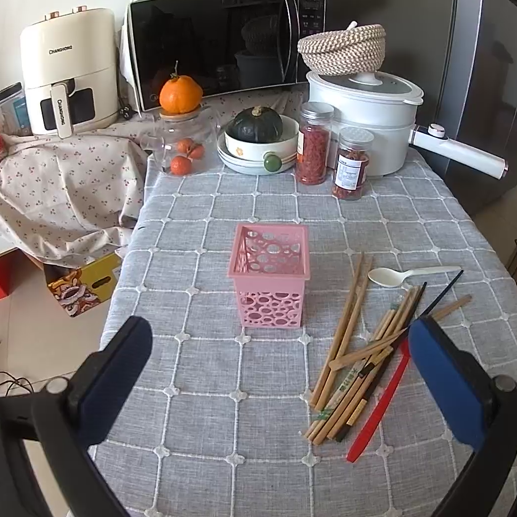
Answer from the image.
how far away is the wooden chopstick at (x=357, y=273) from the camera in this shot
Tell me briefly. 401 millimetres, roughly.
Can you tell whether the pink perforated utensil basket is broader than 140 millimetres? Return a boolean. False
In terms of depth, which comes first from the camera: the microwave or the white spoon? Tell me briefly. The white spoon, I think.
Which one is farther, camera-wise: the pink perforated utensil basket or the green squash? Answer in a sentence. That's the green squash.
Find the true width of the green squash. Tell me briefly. Probably around 106 millimetres.
